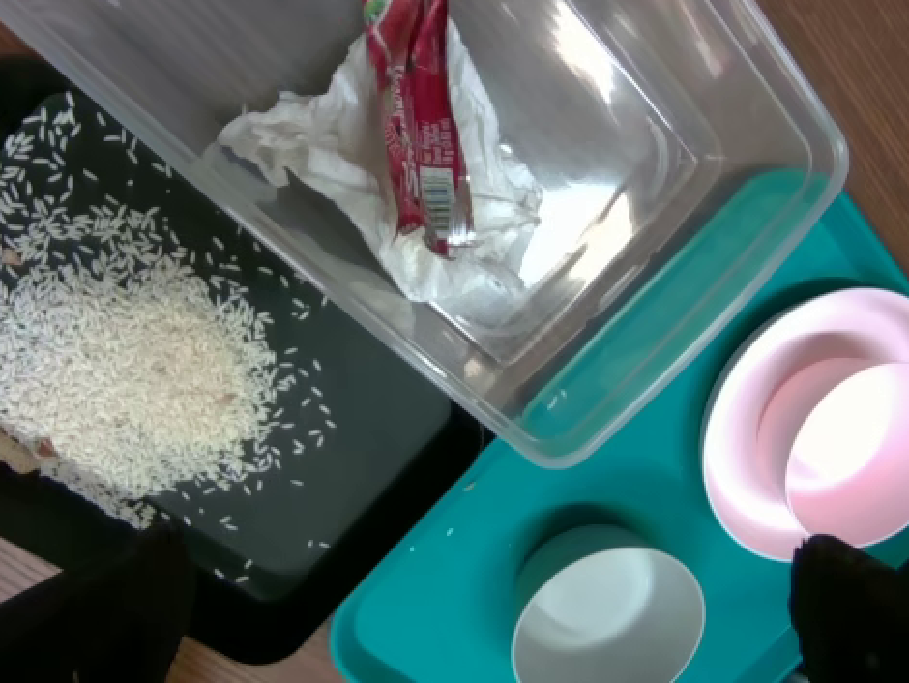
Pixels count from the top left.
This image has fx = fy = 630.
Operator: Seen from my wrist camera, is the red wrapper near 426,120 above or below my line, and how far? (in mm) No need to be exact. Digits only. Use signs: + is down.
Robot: -36
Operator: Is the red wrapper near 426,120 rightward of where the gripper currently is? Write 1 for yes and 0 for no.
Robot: 0
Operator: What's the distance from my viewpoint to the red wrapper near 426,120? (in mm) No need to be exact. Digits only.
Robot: 276
